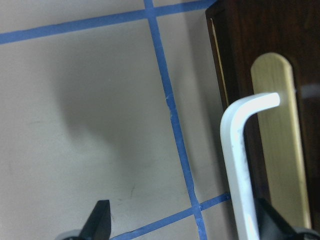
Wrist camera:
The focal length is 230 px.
Prompt: Hey, is the white handle seen at (237, 164) within 7 cm of your fingertips right now?
Response: yep

